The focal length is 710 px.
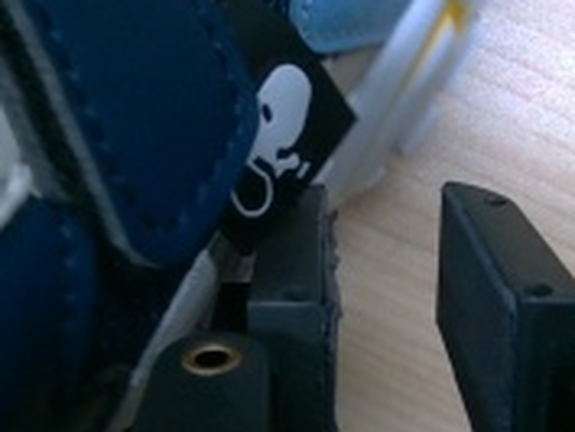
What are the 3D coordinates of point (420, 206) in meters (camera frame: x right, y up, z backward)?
(0.028, 0.002, -0.145)

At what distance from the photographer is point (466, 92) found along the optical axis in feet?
0.48

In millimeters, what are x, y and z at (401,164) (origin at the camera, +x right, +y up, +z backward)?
(24, 11, -146)

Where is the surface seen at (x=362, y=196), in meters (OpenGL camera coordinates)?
(0.016, 0.004, -0.145)

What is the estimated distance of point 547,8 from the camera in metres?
0.15

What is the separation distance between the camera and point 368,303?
5.62 inches

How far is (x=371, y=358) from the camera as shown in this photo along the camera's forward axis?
0.465ft

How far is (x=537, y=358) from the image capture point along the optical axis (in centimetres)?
7.3

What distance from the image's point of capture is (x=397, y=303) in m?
0.14

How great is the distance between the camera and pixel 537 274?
7.6cm

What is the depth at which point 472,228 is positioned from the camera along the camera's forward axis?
0.290ft

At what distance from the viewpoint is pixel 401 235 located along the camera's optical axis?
14.4cm
